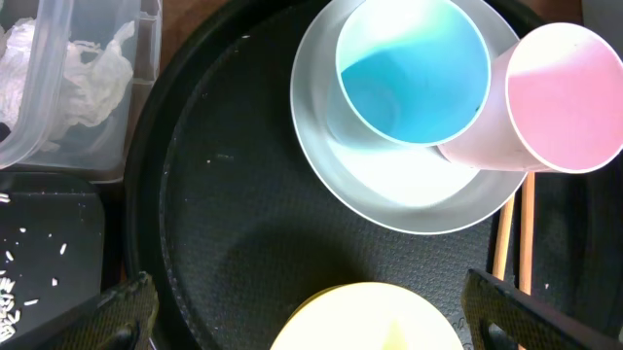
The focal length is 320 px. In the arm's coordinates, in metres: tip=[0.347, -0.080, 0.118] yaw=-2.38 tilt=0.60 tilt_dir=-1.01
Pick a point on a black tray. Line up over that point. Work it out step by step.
Black tray: pixel (245, 238)
Where the gripper would land: (286, 247)
Gap right in the picture ≈ -0.027 m
Gap up in the picture ≈ 0.006 m
Picture right, in the arm's axes = (cos(yaw), sin(yaw)) = (cos(-2.38), sin(-2.38)) = (-0.724, -0.690)
Picture up, in the arm's axes = (-sin(yaw), cos(yaw)) = (0.690, -0.724)
Move = gap right * picture right + gap up * picture up = -0.027 * (-0.724, -0.690) + 0.006 * (0.690, -0.724) = (0.024, 0.014) m
Goal = tip + move = (0.347, -0.080) + (0.024, 0.014) = (0.371, -0.066) m
Distance to move = sqrt(0.024^2 + 0.014^2) = 0.028 m
Lined up before moving (within 0.02 m)? 0.028 >= 0.02, so no
